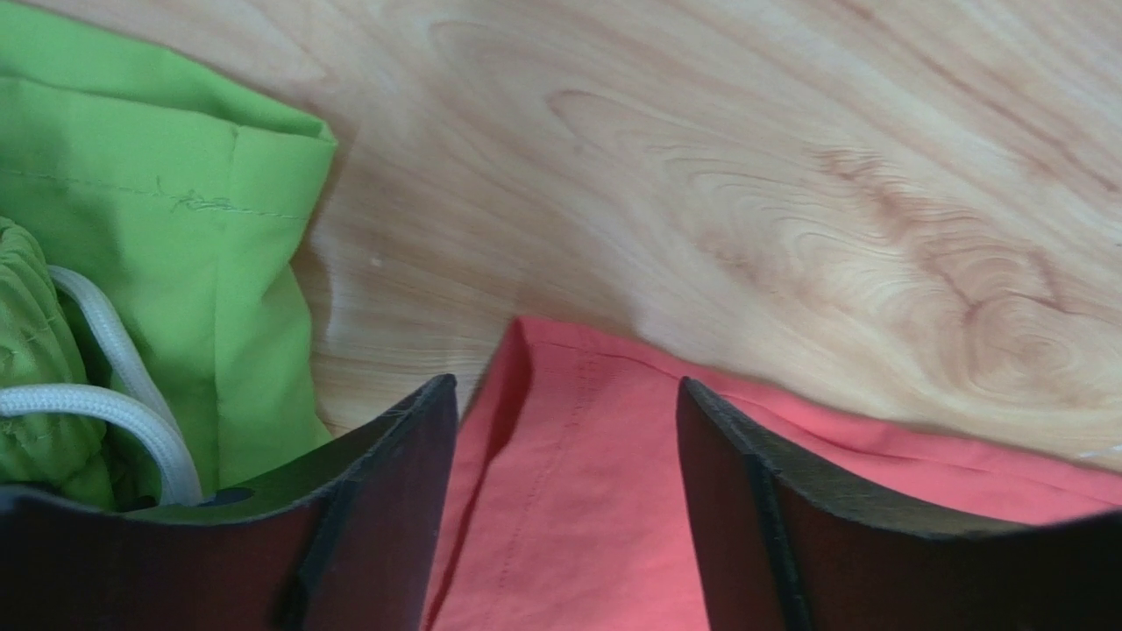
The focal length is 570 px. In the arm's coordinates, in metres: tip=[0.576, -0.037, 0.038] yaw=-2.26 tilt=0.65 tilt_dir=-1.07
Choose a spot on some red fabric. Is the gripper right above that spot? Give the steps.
Red fabric: pixel (563, 549)
Where the gripper would land: (549, 369)
Error right in the image ≈ 0.005 m
Error up in the image ≈ -0.066 m
Image right, in the arm's axes = (cos(yaw), sin(yaw)) = (cos(-2.26), sin(-2.26)) = (-0.636, -0.772)
Image up, in the arm's axes = (-sin(yaw), cos(yaw)) = (0.772, -0.636)
Move = error right × image right + error up × image up = 0.005 × (-0.636, -0.772) + (-0.066) × (0.772, -0.636) = (-0.054, 0.038) m
New position = tip + move = (0.576, -0.037) + (-0.054, 0.038) = (0.522, 0.001) m
Distance to move = √((-0.054)² + 0.038²) = 0.066 m
Lined up (within 0.02 m)? 0.066 ≥ 0.02, so no
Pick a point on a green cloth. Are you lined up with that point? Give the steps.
Green cloth: pixel (165, 167)
Where the gripper would land: (549, 369)
Error right in the image ≈ -0.083 m
Error up in the image ≈ 0.058 m
Image right, in the arm's axes = (cos(yaw), sin(yaw)) = (cos(-2.26), sin(-2.26)) = (-0.636, -0.772)
Image up, in the arm's axes = (-sin(yaw), cos(yaw)) = (0.772, -0.636)
Move = error right × image right + error up × image up = -0.083 × (-0.636, -0.772) + 0.058 × (0.772, -0.636) = (0.098, 0.027) m
New position = tip + move = (0.576, -0.037) + (0.098, 0.027) = (0.674, -0.010) m
Distance to move = √(0.098² + 0.027²) = 0.102 m
Lined up (within 0.02 m)? 0.102 ≥ 0.02, so no
